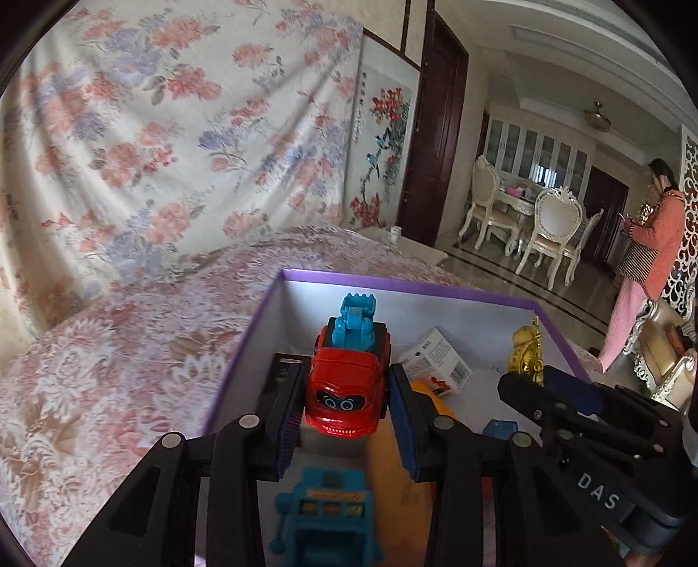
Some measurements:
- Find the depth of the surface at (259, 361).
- It's roughly 20.8 centimeters from the lens.
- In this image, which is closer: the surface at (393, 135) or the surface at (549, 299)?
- The nearer one is the surface at (393, 135).
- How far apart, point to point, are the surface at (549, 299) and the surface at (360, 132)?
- About 259.0 centimeters apart.
